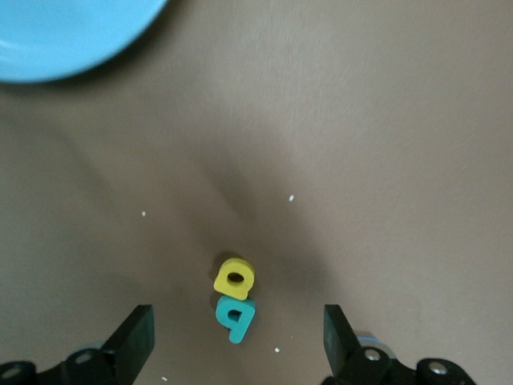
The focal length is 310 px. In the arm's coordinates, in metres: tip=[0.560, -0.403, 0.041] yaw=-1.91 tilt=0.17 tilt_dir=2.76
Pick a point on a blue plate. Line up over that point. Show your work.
Blue plate: at (63, 36)
Going straight down, the gripper lands at: (243, 274)
Gap right in the picture ≈ -0.094 m
Gap up in the picture ≈ 0.145 m
Picture right, in the arm's axes = (cos(yaw), sin(yaw)) = (cos(-1.91), sin(-1.91)) = (-0.333, -0.943)
Picture up, in the arm's axes = (-sin(yaw), cos(yaw)) = (0.943, -0.333)
Move = gap right · picture right + gap up · picture up = -0.094 · (-0.333, -0.943) + 0.145 · (0.943, -0.333) = (0.168, 0.040) m
Goal = tip + move = (0.560, -0.403) + (0.168, 0.040) = (0.728, -0.363) m
Distance to move = √(0.168² + 0.040²) = 0.173 m
Lined up before moving (within 0.02 m)? 0.173 ≥ 0.02, so no
